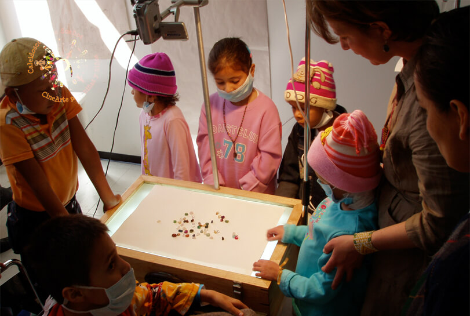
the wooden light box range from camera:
2.05 m
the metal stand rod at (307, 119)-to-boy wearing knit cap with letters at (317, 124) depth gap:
0.49 m
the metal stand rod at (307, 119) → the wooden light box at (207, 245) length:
0.58 m
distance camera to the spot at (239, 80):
2.48 m
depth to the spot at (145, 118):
2.74 m
